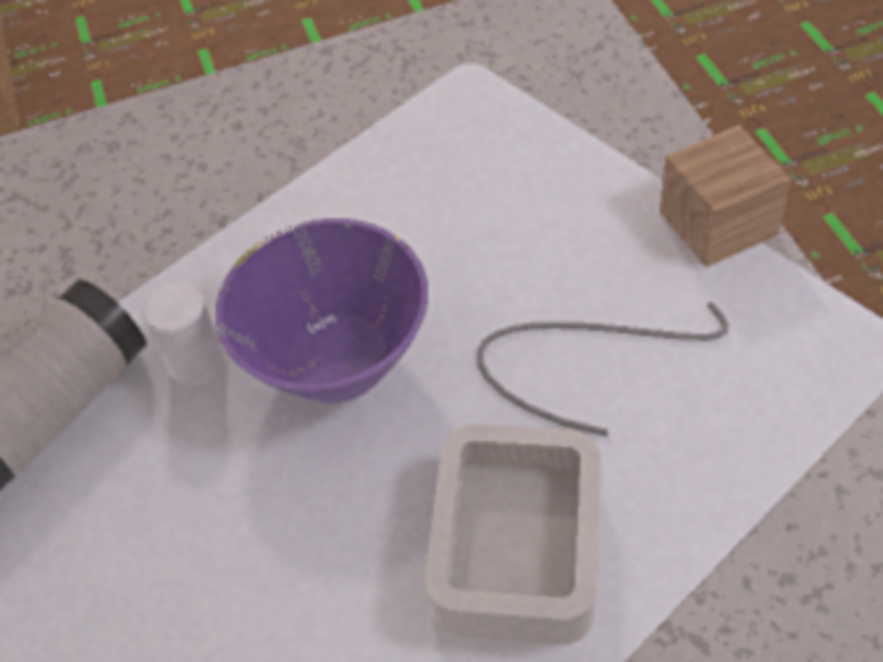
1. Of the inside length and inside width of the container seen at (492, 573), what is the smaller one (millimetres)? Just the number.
53
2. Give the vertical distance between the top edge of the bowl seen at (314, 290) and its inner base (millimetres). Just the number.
46
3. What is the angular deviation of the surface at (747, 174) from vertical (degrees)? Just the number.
90
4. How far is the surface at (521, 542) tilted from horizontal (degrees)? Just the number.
0
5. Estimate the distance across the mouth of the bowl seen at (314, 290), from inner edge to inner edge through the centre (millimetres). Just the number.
94
